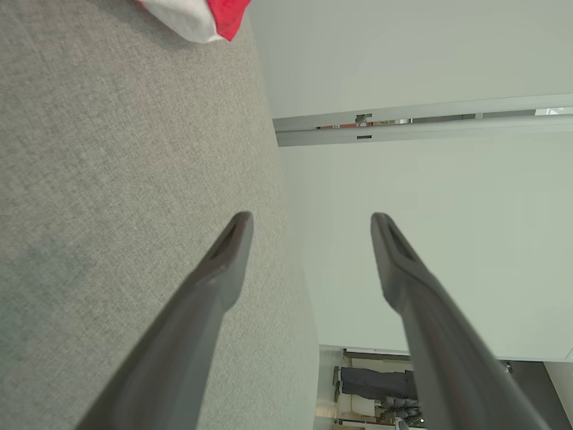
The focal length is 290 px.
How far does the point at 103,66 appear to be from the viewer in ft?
0.461

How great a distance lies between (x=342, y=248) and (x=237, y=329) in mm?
699

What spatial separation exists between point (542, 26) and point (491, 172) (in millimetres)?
316

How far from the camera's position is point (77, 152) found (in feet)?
0.431

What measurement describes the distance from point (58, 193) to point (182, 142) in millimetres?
86

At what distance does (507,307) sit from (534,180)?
1.716 feet

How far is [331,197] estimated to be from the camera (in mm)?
817

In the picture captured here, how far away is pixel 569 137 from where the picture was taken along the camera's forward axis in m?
0.592

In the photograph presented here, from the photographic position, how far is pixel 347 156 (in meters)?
0.731

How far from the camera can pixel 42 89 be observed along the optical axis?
11.6cm

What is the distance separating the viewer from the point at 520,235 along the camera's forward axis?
0.773 meters

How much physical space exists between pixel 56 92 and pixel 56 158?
0.027m

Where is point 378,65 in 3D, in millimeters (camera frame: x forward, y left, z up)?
(587, -193, 312)

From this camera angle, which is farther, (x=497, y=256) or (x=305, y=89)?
(x=497, y=256)

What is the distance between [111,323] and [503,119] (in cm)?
77.5

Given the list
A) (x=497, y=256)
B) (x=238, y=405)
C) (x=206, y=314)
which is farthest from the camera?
(x=497, y=256)

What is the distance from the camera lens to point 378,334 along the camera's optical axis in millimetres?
1196

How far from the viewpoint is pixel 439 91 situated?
59.2 centimetres

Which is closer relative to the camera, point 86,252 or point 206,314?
point 206,314

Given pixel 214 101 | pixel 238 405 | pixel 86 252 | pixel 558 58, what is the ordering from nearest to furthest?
pixel 86 252 → pixel 214 101 → pixel 238 405 → pixel 558 58

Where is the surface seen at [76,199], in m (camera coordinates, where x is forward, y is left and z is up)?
(0.132, 0.093, 0.007)

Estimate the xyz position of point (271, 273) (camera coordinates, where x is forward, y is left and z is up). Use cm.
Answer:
(35.4, 1.7, -7.0)
